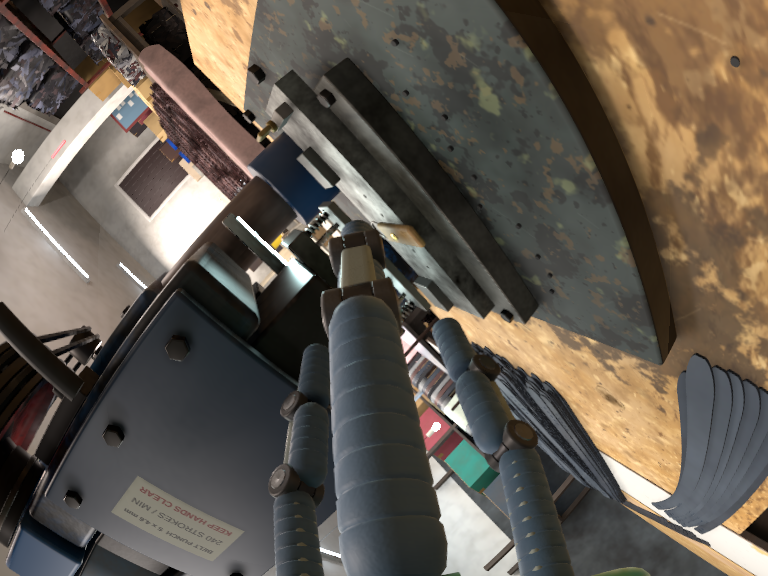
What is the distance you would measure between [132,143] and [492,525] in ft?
22.78

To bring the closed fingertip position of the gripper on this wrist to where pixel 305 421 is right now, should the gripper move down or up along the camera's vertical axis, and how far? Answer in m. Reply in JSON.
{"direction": "down", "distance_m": 0.039}

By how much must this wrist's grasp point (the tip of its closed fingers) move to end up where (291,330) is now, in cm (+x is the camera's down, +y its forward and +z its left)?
(1.6, 10.1, 6.8)

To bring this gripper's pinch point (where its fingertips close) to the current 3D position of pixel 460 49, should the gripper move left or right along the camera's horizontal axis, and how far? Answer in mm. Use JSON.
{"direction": "right", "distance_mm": 44}

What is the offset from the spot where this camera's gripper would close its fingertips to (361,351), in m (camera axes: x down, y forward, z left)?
(-0.005, -0.108, 0.001)

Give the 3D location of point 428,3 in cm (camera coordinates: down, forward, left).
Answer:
(-14.5, 14.6, -2.3)

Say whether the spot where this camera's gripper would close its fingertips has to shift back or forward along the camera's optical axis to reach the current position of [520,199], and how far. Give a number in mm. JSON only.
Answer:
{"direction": "forward", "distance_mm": 66}

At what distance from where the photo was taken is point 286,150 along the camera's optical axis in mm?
440

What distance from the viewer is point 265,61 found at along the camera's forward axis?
33.9 cm

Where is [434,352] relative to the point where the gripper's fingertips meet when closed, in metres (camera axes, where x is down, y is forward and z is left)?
(0.404, 2.165, -0.333)

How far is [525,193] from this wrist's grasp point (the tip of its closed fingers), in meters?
0.14

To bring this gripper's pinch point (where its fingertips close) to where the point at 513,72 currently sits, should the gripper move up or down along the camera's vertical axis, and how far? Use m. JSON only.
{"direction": "up", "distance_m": 0.124}

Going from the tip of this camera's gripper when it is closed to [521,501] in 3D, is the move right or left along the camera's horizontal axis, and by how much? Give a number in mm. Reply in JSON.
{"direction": "right", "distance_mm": 48}

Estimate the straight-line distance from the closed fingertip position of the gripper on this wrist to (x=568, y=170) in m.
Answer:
0.14

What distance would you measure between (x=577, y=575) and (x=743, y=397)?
2.82 meters

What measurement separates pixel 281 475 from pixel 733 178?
252 mm

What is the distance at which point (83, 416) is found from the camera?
0.21 m

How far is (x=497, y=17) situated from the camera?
128 mm

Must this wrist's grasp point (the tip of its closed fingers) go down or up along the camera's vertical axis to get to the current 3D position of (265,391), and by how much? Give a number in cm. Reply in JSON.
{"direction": "down", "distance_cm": 5.9}

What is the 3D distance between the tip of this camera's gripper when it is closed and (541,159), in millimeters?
134
